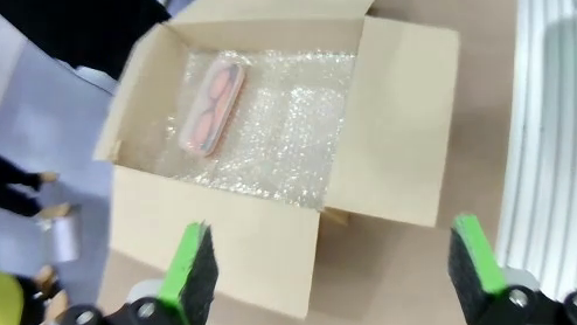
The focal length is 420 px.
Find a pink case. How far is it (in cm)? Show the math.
Pixel: (213, 105)
Opposite edges: (193, 153), (232, 61)
Size in pixels = √((232 - 193)² + (153 - 61)²) = 100 px
True size ≈ 16.0 cm
Depth = focal length × true size / size in pixels = 420 × 16.0 / 100 = 67.2 cm
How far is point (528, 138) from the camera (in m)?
0.645
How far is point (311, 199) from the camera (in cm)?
54.7
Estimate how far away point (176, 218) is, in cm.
52.5
